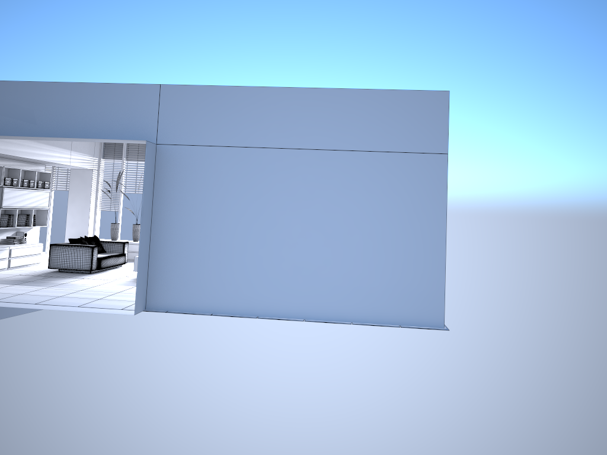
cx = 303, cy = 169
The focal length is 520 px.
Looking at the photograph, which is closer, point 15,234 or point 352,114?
point 352,114

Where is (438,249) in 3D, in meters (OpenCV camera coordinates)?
(1.73, 1.03, 6.69)

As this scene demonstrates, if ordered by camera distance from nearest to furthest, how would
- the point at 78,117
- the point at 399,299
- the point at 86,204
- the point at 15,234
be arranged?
1. the point at 399,299
2. the point at 78,117
3. the point at 15,234
4. the point at 86,204

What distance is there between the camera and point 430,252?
6694 mm

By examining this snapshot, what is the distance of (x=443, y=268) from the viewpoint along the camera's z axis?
667cm

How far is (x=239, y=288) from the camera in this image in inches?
270

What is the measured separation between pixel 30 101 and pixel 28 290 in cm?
294

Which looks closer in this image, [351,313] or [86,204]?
[351,313]

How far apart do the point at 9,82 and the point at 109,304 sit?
3.44m

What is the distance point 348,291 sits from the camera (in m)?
6.74

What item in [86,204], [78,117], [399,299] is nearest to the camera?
[399,299]

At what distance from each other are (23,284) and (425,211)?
6550 mm

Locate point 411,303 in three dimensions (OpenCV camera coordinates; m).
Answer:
(1.38, 1.71, 6.66)

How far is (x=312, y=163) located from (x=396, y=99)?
140cm

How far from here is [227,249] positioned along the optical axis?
22.7 ft

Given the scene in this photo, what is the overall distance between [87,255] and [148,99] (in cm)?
437

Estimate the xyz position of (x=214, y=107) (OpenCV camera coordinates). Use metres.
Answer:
(-1.20, -0.84, 7.10)

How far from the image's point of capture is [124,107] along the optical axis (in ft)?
23.7

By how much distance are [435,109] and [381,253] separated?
2014 mm

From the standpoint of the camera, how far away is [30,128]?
7.30 metres

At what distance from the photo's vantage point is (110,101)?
285 inches

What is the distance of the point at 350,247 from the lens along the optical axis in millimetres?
6789
